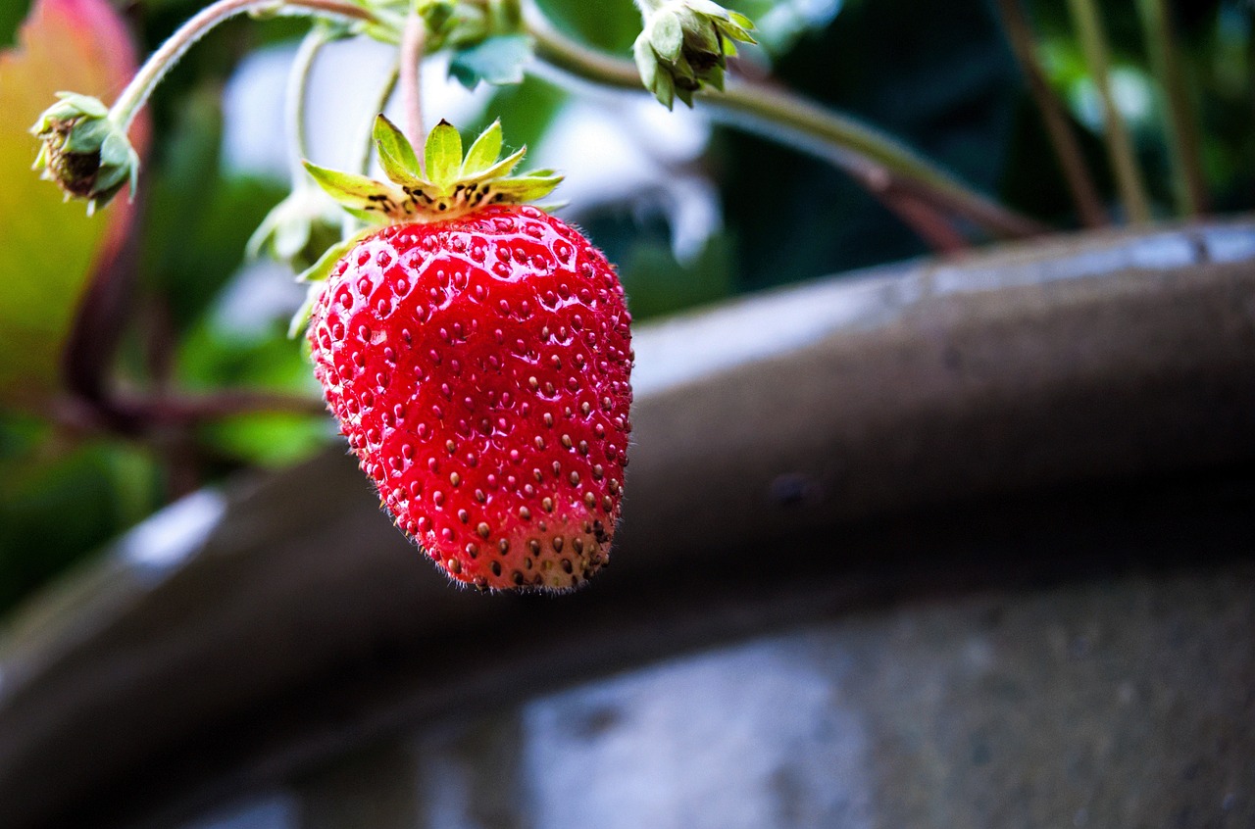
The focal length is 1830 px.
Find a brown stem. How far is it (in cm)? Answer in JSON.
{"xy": [800, 132], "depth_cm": 21.2}
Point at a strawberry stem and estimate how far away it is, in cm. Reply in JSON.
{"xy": [299, 101], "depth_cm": 17.4}
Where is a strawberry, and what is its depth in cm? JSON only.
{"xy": [477, 365], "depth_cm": 14.5}
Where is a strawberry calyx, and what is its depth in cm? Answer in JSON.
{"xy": [434, 177], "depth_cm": 15.0}
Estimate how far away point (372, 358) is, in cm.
14.9
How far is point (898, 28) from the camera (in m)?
0.286
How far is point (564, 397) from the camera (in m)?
0.145
